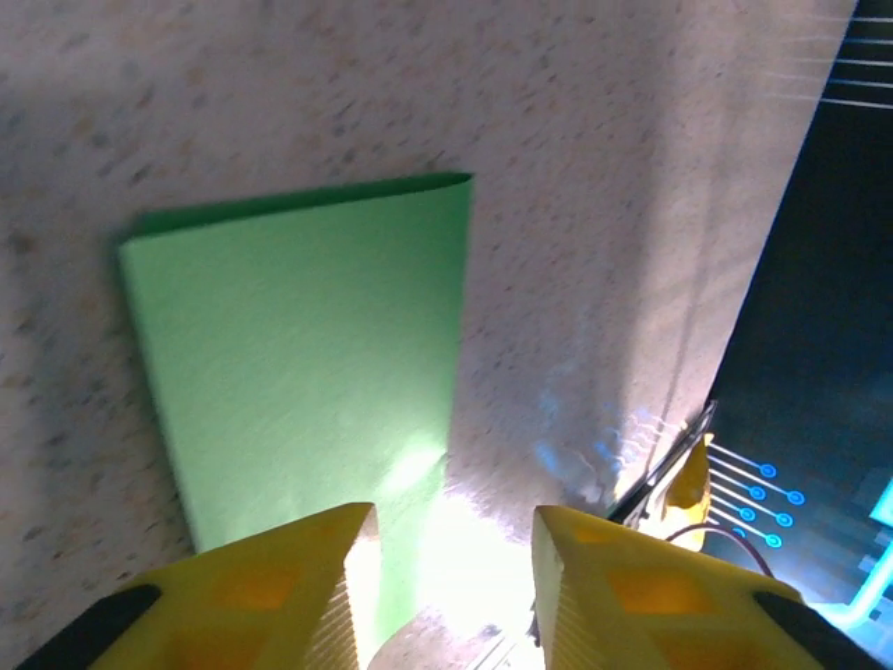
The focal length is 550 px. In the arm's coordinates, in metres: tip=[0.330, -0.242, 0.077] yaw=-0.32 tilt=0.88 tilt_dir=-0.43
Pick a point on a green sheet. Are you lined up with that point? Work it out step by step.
Green sheet: pixel (296, 314)
Where the gripper would land if lowered vertically: (239, 380)
Error right in the image ≈ 0.018 m
Error up in the image ≈ 0.010 m
Image right, in the arm's axes = (cos(yaw), sin(yaw)) = (cos(-0.32), sin(-0.32)) = (0.949, -0.315)
Image up, in the arm's axes = (-sin(yaw), cos(yaw)) = (0.315, 0.949)
Move = error right × image right + error up × image up = 0.018 × (0.949, -0.315) + 0.010 × (0.315, 0.949) = (0.020, 0.004) m
Target = tip + move = (0.330, -0.242) + (0.020, 0.004) = (0.350, -0.238) m
Length of the move = √(0.020² + 0.004²) = 0.02040 m
Lined up (within 0.02 m)? 0.02040 ≥ 0.02, so no
